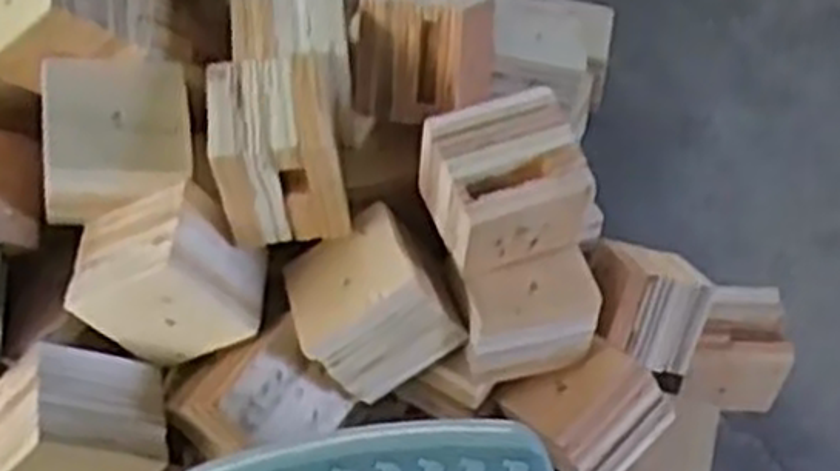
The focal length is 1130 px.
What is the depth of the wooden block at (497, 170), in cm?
78.6
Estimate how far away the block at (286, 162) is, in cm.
79.9
